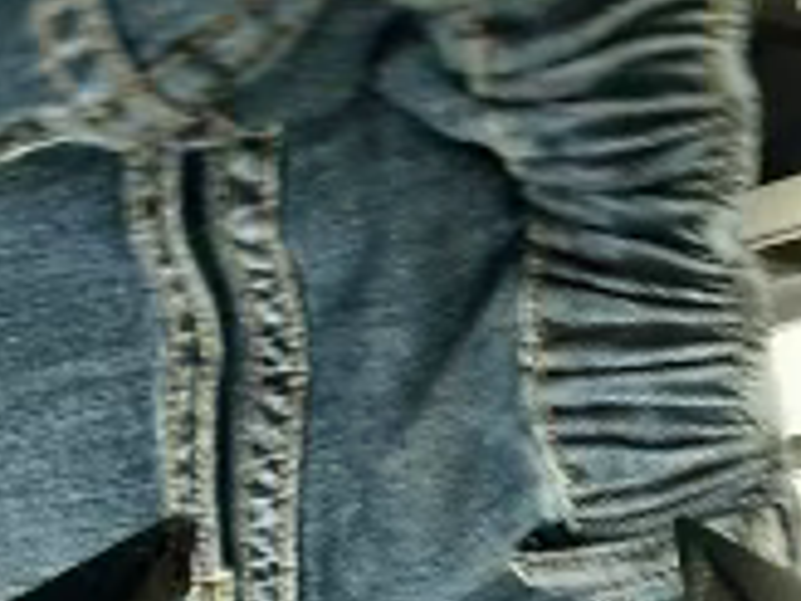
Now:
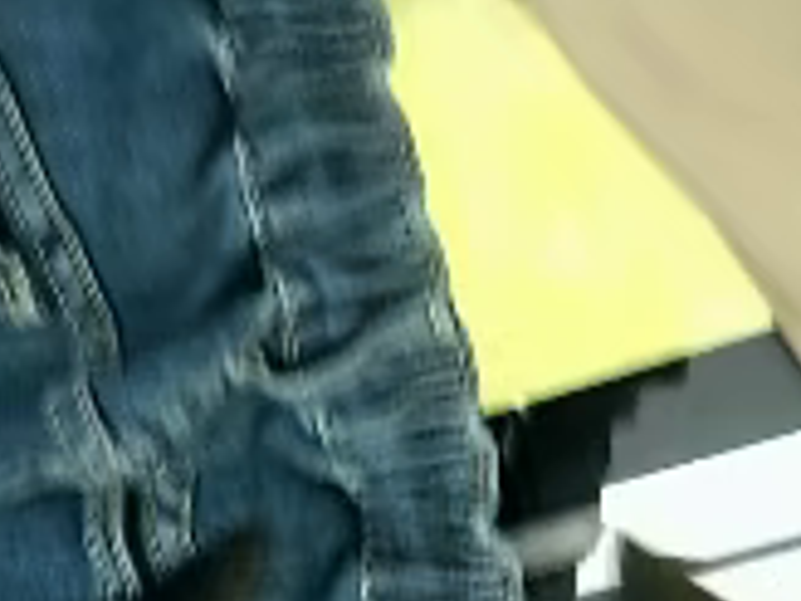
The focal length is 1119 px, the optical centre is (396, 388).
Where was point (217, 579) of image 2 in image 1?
on the gripper
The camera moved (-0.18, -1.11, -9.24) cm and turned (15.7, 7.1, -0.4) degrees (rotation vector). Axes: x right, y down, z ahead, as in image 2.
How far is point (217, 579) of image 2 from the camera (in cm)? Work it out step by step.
In image 1: it moves with the camera, so can't triangulate
Depth ≈ 14.0 cm
